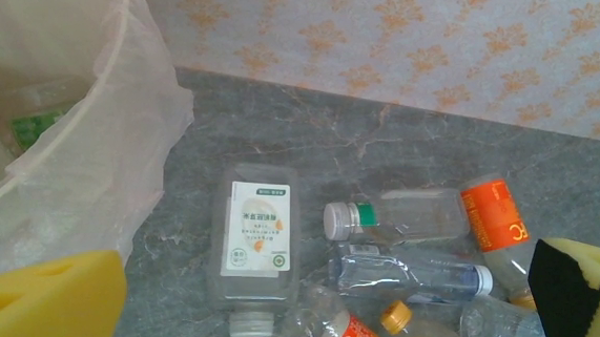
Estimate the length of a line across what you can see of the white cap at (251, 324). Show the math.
Real span ≈ 4.0 cm
Endpoints: (229, 324), (273, 324)
Span in pixels = 273 − 229 = 44 px
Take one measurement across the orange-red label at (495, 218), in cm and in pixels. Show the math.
Real span ≈ 7.4 cm
Endpoints: (484, 183), (505, 246)
Span in pixels = √((505 − 484)² + (246 − 183)²) = 66 px
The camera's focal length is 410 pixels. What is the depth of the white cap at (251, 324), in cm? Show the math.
Depth = focal length × real span / span in pixels = 410 × 4.0 / 44 = 37.3 cm
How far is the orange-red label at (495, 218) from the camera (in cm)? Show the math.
Depth = focal length × real span / span in pixels = 410 × 7.4 / 66 = 46.0 cm
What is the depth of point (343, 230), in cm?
43.7
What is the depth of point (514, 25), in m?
0.485
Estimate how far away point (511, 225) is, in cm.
48.2
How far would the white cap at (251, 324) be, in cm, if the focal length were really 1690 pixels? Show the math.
Depth = focal length × real span / span in pixels = 1690 × 4.0 / 44 = 153.6 cm
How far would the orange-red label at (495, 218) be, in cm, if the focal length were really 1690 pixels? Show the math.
Depth = focal length × real span / span in pixels = 1690 × 7.4 / 66 = 189.5 cm
